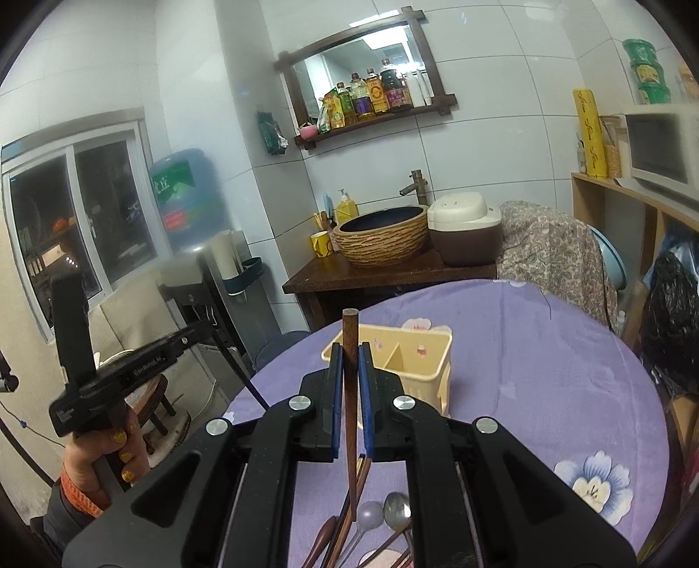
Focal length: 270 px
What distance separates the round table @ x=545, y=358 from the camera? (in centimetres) 35.0 cm.
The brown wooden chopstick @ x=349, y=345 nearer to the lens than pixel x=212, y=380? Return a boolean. True
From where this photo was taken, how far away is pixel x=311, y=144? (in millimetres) 1183 mm.
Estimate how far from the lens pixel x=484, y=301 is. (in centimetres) 54.0 cm.
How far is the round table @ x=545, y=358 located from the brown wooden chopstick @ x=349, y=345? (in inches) 16.4 in.
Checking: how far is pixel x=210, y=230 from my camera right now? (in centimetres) 95.8 cm.
